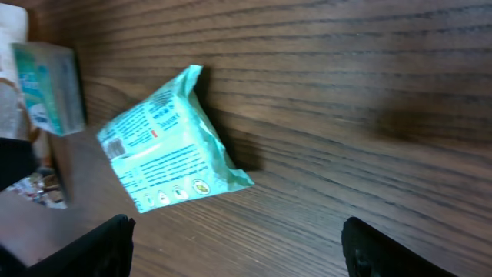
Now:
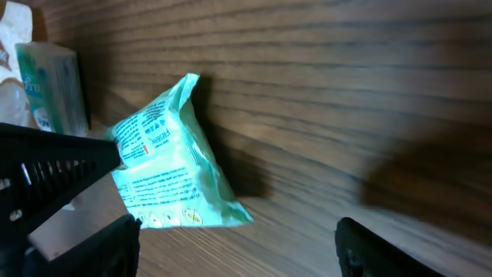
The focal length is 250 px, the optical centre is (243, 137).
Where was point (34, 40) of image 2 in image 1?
[29, 40]
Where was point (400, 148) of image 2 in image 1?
[365, 114]
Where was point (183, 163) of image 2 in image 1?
[192, 140]
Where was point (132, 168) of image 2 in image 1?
[139, 153]
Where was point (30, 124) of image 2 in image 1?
[23, 122]
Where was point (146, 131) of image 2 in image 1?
[154, 117]
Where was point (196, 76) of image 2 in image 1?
[199, 67]
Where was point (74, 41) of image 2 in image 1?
[72, 40]
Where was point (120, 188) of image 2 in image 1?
[122, 177]
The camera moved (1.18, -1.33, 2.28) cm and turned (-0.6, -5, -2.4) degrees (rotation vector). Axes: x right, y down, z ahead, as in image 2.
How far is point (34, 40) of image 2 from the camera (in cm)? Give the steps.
In image 1: (29, 40)
Lens distortion: small
Corrected for the turn = (29, 40) rotated by (0.6, 5, 2.4) degrees = (67, 36)
Disparity in x = 67 - 34 = 33 px
Pixels from centre = 67 - 243 = -176 px
Depth = (focal length × move right - pixels from centre × move ahead) / disparity = (250 × 1.18 - (-176) × 2.28) / 33 = (295 - (-401.28)) / 33 = 696.28 / 33 = 21.1 cm
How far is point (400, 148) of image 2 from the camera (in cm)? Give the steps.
In image 1: (365, 114)
Lens distortion: small
Corrected for the turn = (365, 114) rotated by (0.6, 5, 2.4) degrees = (394, 116)
Disparity in y = 116 - 148 = -32 px
Pixels from centre = 116 - 137 = -21 px
Depth = (focal length × move down - pixels from centre × move ahead) / disparity = (250 × (-1.33) - (-21) × 2.28) / (-32) = (-332.5 - (-47.88)) / (-32) = -284.62 / (-32) = 8.9 cm
